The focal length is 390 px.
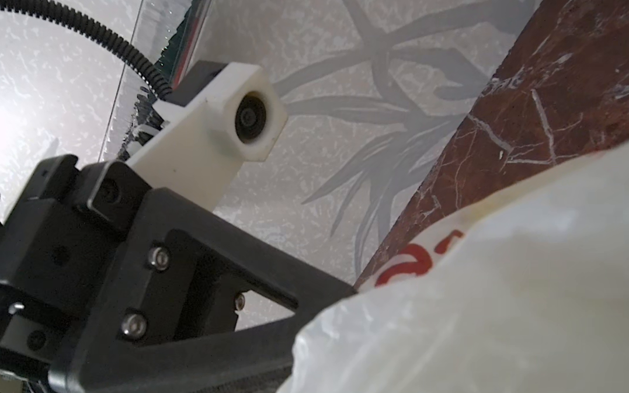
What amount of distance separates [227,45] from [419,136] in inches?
11.21

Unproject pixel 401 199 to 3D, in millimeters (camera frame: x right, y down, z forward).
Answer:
(129, 7, 621)

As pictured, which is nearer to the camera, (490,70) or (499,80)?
(499,80)

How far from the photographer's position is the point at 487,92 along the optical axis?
1.594 feet

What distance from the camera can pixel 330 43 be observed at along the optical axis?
52.3 cm

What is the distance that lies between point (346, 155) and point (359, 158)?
0.019m

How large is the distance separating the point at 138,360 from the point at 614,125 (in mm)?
362

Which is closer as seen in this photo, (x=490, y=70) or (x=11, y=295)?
(x=11, y=295)

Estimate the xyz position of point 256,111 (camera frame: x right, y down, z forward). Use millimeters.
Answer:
(-27, -35, 179)

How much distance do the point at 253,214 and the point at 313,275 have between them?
512 mm

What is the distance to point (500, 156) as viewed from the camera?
42.3 centimetres

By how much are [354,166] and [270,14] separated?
22.1 centimetres

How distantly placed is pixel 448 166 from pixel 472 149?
3.7cm

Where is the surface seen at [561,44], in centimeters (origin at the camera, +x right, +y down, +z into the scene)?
(22.9, -13.0, 41.3)

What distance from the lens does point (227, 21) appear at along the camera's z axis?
0.500 m

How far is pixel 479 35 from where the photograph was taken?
1.762 ft

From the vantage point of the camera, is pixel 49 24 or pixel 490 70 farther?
pixel 490 70

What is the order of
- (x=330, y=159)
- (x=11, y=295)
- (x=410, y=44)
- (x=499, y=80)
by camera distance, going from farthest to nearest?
(x=330, y=159), (x=410, y=44), (x=499, y=80), (x=11, y=295)

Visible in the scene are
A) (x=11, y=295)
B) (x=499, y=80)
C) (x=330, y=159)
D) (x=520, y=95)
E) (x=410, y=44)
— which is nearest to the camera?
(x=11, y=295)

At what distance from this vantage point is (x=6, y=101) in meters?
0.504

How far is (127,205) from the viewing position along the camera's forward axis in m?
0.127

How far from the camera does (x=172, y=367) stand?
0.329 feet

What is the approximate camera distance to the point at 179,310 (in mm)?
122
